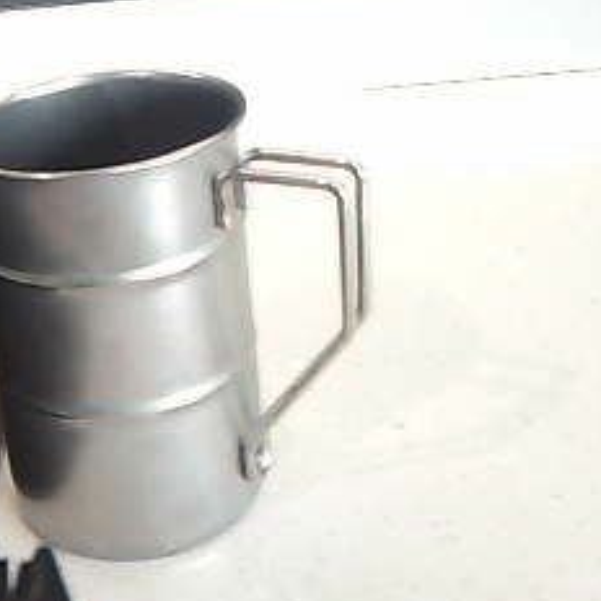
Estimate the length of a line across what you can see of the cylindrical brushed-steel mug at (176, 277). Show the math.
Actual size ≈ 11.9 cm
Opposite edges: (134, 73), (228, 524)
Size in pixels = √((228 − 134)² + (524 − 73)²) = 461 px
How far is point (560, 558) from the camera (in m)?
0.28
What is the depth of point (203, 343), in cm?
27.9
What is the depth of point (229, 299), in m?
0.28
